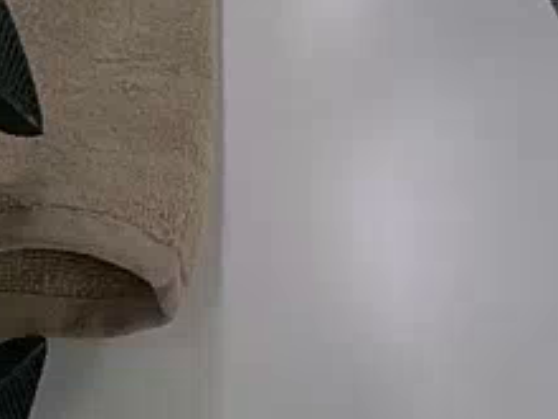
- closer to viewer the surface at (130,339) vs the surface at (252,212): The surface at (130,339).
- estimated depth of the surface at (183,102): 9.7in.
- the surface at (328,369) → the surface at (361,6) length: 10.9in.
